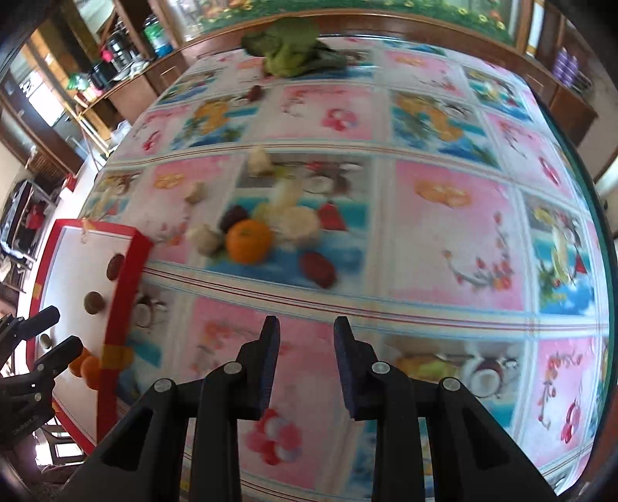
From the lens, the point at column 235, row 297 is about 17.2 centimeters away.
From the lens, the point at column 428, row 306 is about 14.8 centimeters away.
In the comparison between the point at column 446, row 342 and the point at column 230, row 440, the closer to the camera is the point at column 230, row 440.
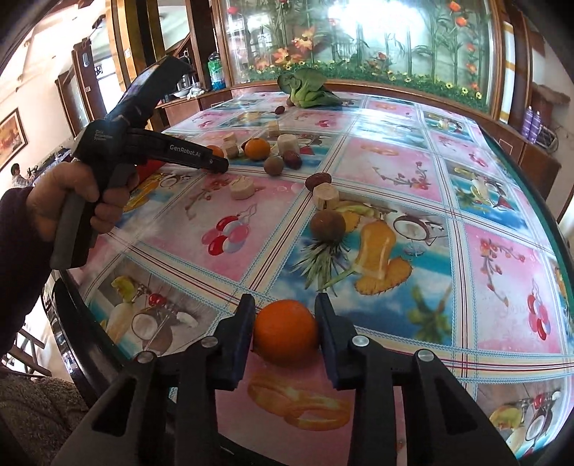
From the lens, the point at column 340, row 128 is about 33.0 centimeters away.
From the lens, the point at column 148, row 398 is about 4.5 centimeters away.
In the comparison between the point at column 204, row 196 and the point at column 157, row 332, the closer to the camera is the point at column 157, row 332.
